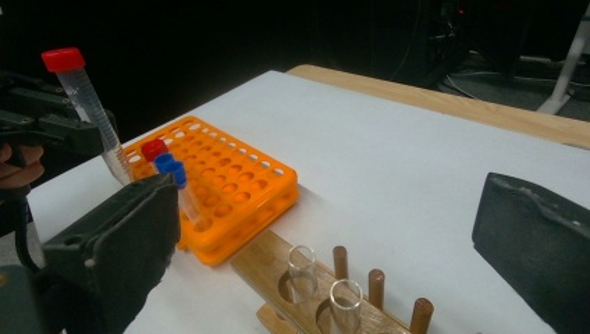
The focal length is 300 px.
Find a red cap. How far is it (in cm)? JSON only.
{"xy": [61, 59], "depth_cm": 19.2}
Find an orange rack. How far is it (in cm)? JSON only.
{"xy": [242, 184], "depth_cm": 31.3}
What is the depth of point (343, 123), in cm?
46.0
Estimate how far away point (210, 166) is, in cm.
35.0
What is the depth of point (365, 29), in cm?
149.8
